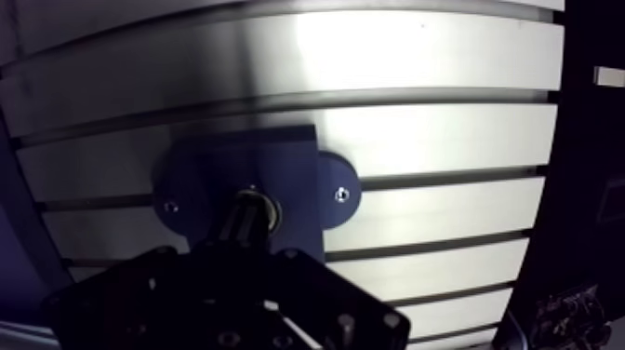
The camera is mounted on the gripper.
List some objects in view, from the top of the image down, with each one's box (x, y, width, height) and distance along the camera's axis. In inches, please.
1. blue mounting block: [153, 126, 208, 136], 6.8 in
2. white rectangular block: [324, 178, 220, 73], 8.3 in
3. metal bolt: [335, 187, 15, 16], 7.7 in
4. metal bolt: [164, 201, 16, 12], 7.7 in
5. white rectangular block: [327, 238, 201, 63], 9.2 in
6. metal bolt: [383, 313, 17, 16], 3.7 in

